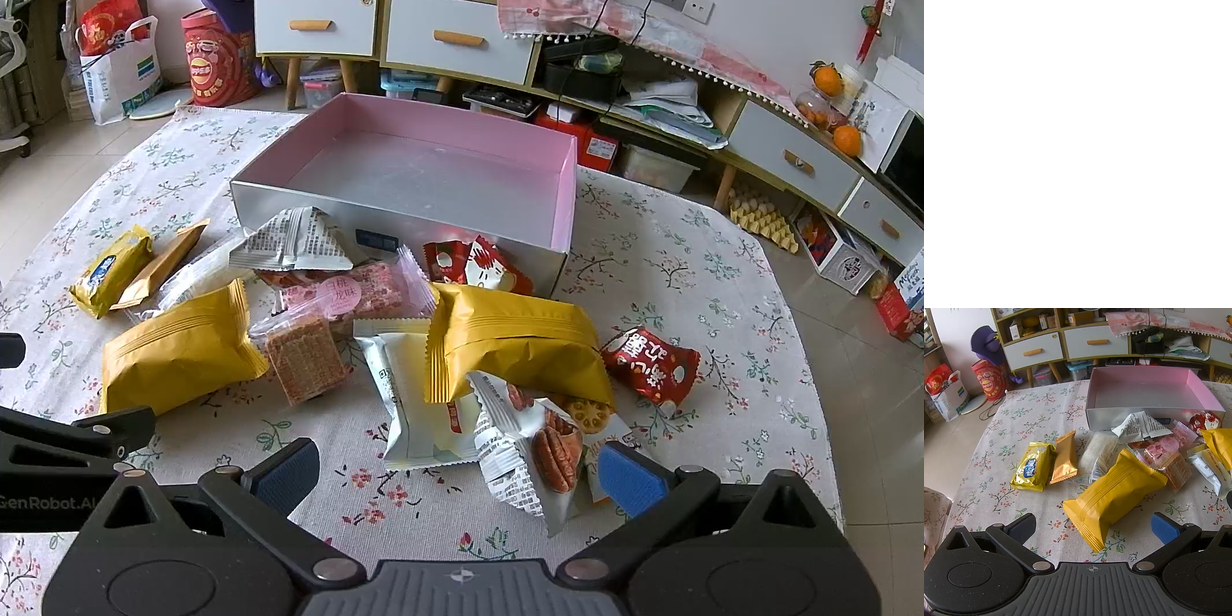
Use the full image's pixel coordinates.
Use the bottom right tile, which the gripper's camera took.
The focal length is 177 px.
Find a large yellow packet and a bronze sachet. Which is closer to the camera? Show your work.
Large yellow packet: at (1112, 495), depth: about 18.0 cm
Bronze sachet: at (1065, 457), depth: about 24.8 cm
Compare the depths: 18.0 < 24.8
Closer to the camera: large yellow packet
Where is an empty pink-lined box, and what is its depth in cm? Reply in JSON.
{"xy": [1198, 386], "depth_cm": 31.9}
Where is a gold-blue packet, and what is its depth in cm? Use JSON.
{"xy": [1033, 469], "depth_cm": 24.2}
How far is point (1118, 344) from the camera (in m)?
0.83
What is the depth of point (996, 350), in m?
0.83
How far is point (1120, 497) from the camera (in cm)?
18.0
